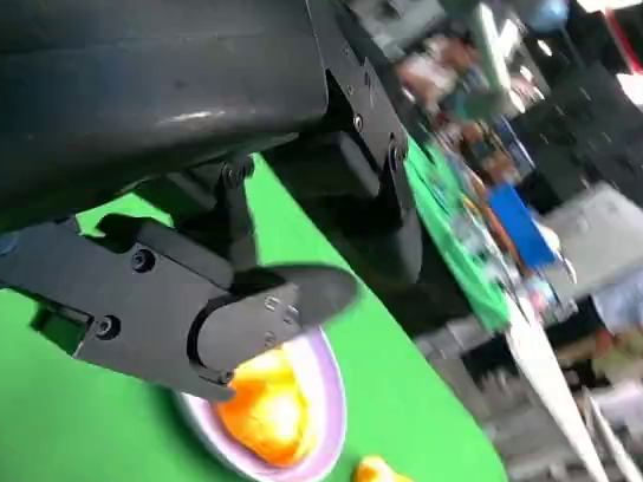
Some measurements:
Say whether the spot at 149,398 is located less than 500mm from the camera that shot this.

yes

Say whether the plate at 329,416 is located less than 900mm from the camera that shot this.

yes

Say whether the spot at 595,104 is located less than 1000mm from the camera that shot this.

no

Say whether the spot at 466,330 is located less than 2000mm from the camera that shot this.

yes

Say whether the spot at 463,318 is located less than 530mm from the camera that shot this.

no

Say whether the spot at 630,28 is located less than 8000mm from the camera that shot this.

yes

